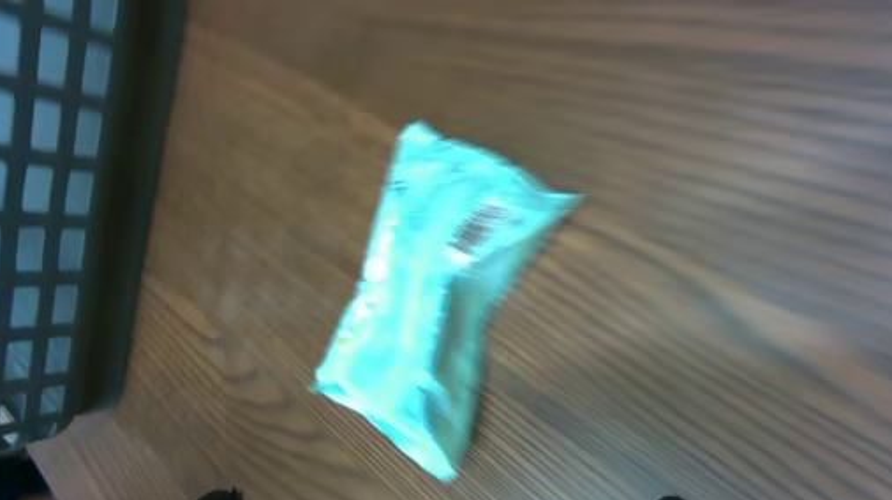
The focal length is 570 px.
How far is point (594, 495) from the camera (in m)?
0.221
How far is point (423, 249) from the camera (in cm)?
22.7
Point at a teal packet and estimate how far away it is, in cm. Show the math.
Pixel: (469, 213)
Edge pixels: (374, 425), (493, 156)
Size in the image = sqrt((493 - 374)^2 + (425 - 156)^2) = 294 px
Physical size: about 12.3 cm
Depth = focal length * physical size / size in the image = 570 * 12.3 / 294 = 23.8 cm
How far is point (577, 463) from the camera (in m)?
0.225
